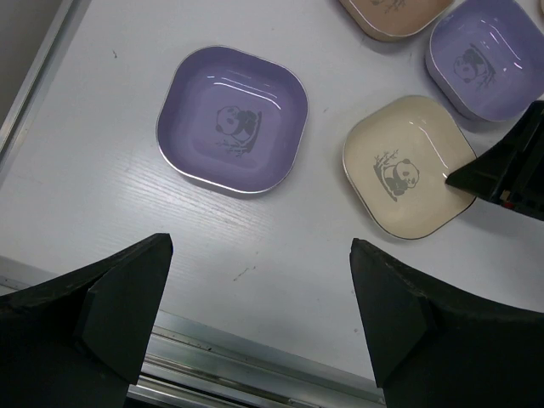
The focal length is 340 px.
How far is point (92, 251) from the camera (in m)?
0.338
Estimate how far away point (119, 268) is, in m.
0.101
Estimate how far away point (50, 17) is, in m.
0.366
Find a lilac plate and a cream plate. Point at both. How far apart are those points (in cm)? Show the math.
Lilac plate: at (233, 116), depth ≈ 36.8 cm
Cream plate: at (403, 150), depth ≈ 39.3 cm
Gap across the image ≈ 20.1 cm
Depth gap = 39.3 - 36.8 = 2.5 cm
Straight-line distance = √(gap across the image² + depth gap²) = √(20.1² + 2.5²) = 20.3 cm
